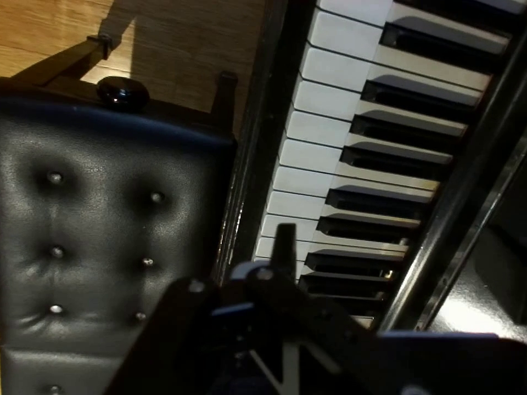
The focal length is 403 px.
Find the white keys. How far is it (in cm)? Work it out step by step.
Pixel: (314, 132)
Opposite edges: (287, 121), (443, 161)
Apparent size = √((443 − 287)² + (161 − 121)²) = 161 px
True size ≈ 13.7 cm
Distance = focal length × true size / apparent size = 403 × 13.7 / 161 = 34.3 cm
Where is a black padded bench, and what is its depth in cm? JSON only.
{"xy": [105, 220], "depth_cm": 64.4}
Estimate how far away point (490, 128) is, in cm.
30.6
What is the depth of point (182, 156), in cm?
60.8
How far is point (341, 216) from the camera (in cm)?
36.2
